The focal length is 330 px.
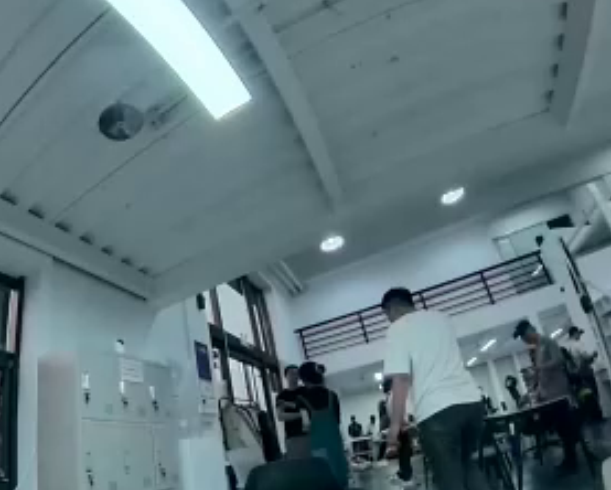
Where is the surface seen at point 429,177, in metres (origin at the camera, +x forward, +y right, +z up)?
(2.710, 0.922, 0.510)

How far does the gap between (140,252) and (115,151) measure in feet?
3.638

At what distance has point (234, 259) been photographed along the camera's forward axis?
2899 mm

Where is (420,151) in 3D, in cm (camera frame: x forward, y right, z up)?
(272.0, 86.6, 70.5)

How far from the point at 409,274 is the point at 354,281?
1.016 meters

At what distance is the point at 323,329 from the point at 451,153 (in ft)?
13.099

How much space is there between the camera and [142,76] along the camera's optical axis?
5.142 ft

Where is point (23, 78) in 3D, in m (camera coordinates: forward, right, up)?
(1.259, -1.246, 0.941)

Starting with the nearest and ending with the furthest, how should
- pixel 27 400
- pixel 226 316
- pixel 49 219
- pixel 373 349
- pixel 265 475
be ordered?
pixel 265 475, pixel 27 400, pixel 49 219, pixel 226 316, pixel 373 349

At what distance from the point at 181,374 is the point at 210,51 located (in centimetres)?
282.3

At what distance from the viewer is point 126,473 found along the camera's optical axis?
1.359 meters

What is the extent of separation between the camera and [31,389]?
1.420 m

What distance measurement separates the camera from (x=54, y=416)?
50.51 inches

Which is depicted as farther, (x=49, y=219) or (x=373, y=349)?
(x=373, y=349)

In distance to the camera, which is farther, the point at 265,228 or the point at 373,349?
the point at 373,349

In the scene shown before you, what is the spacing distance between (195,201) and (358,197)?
1.229m

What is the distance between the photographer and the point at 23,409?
4.492ft

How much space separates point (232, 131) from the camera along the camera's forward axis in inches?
81.66

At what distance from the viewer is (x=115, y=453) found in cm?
136.0

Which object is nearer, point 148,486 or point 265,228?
point 148,486

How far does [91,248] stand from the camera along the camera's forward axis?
7.776 ft

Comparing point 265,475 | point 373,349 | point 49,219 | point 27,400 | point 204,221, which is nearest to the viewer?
point 265,475

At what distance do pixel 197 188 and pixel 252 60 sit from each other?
0.959 m
